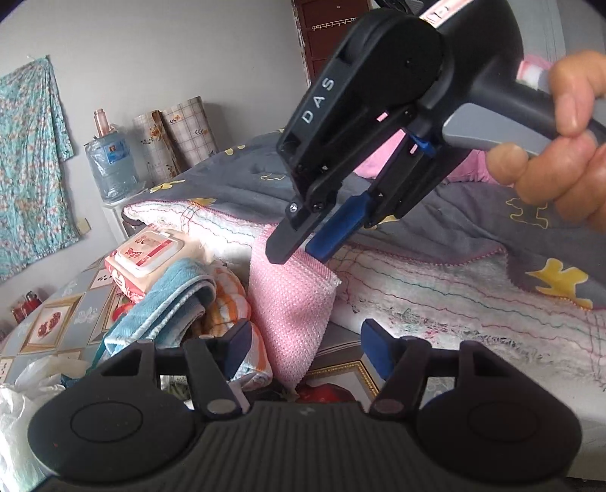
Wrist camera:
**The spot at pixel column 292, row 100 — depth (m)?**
2.30 metres

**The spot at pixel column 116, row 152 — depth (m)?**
1.17 metres

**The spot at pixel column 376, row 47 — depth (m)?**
0.08 metres

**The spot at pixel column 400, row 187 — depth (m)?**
0.17 metres

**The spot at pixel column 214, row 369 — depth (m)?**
0.07 metres

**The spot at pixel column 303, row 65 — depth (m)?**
2.26 metres

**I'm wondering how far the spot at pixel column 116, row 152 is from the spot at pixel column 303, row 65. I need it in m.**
1.96 metres

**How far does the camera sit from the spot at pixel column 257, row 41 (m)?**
1.80 metres

